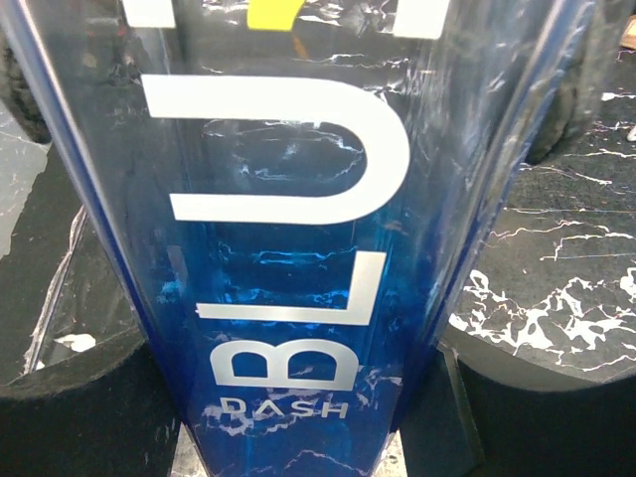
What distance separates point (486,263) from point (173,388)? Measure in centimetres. about 27.6 centimetres
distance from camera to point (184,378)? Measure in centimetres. about 9.1 centimetres
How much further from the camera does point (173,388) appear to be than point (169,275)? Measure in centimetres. about 2.4 centimetres
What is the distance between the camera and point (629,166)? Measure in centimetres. about 36.1 centimetres
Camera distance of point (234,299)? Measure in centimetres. about 7.4 centimetres
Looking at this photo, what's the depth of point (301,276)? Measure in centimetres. about 7.0 centimetres
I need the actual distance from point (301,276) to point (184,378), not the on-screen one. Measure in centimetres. about 4.1 centimetres
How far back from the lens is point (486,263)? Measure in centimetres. about 32.1 centimetres
